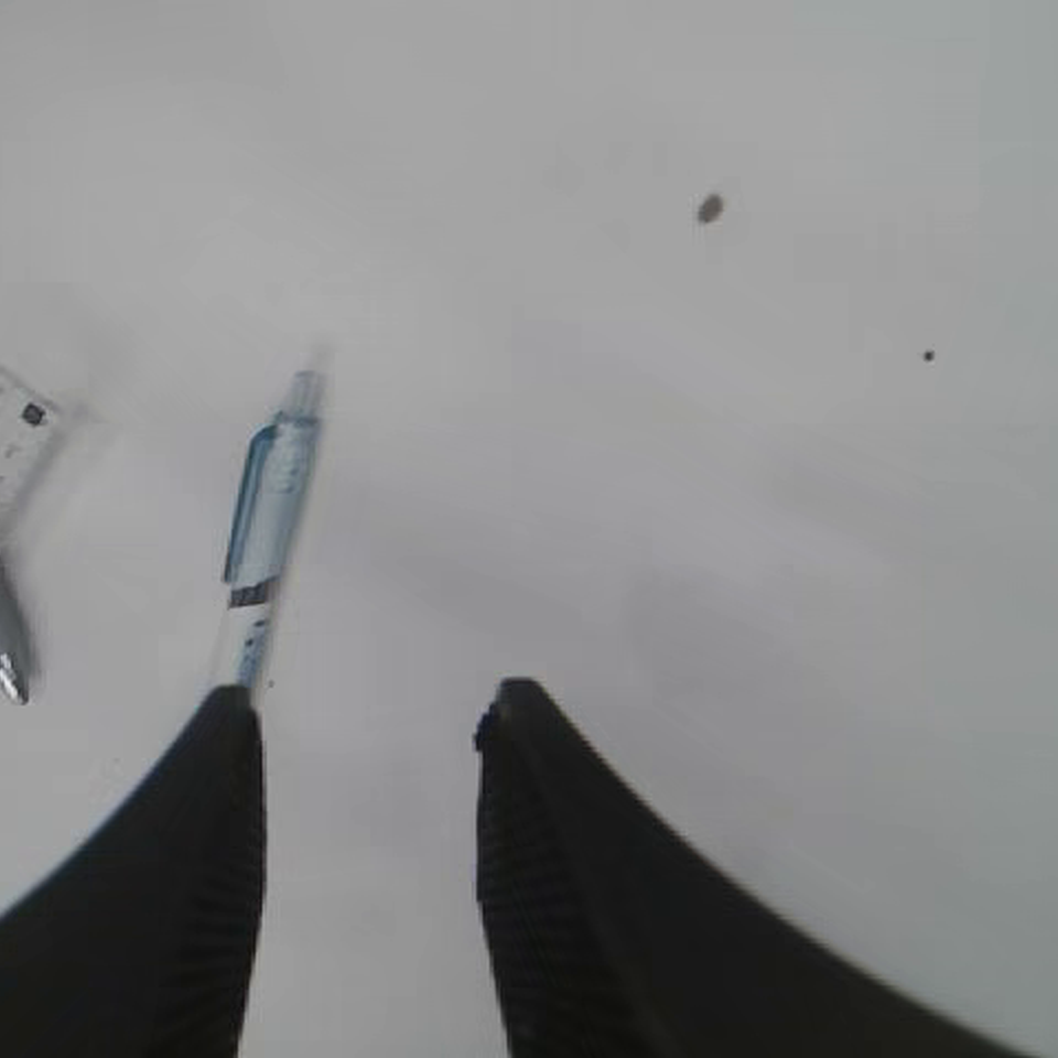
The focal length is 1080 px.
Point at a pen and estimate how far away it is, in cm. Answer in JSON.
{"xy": [285, 446], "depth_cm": 27.6}
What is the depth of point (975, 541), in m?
0.267
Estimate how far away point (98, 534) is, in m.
0.296
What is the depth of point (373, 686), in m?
0.294
